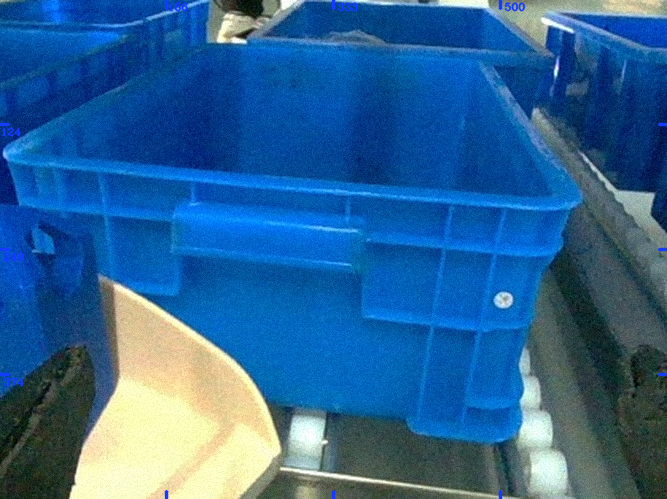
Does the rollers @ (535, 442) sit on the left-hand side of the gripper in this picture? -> no
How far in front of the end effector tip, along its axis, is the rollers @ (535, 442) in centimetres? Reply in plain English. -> I'd say 20.7 centimeters.
